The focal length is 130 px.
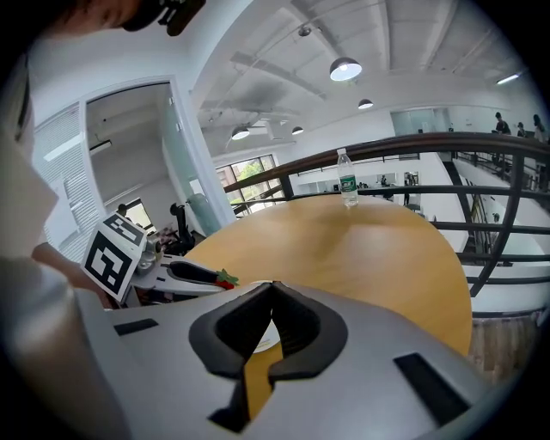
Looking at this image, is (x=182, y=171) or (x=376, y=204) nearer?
(x=376, y=204)

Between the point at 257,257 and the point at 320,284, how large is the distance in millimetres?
219

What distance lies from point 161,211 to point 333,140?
22.532 ft

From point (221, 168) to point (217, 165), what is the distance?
28.3 centimetres

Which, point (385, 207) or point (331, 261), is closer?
point (331, 261)

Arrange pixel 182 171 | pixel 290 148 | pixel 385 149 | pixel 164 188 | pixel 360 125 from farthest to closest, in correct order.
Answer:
pixel 290 148, pixel 360 125, pixel 164 188, pixel 182 171, pixel 385 149

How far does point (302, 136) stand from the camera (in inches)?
217.23

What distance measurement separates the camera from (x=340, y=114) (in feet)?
13.386

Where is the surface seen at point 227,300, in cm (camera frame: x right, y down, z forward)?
(-2.9, 5.1, 6.9)

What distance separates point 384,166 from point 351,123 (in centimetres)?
213.7

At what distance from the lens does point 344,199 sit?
0.496 meters

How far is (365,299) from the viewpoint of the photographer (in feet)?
0.563

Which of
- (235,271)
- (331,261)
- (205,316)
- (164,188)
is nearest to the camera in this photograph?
(205,316)

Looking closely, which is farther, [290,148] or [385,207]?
[290,148]

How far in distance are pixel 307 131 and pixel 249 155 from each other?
296.2 centimetres

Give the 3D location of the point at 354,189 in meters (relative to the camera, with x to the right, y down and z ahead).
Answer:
(0.310, -0.112, 0.456)

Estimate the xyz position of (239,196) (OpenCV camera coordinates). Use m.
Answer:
(-1.394, -0.850, 4.922)

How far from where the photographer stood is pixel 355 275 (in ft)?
0.733

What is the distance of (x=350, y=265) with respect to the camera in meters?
0.249

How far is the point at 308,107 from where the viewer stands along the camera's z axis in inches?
177.16

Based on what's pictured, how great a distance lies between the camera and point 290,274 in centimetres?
29.1

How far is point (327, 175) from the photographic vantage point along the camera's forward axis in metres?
5.411

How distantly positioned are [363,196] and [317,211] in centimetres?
23.6
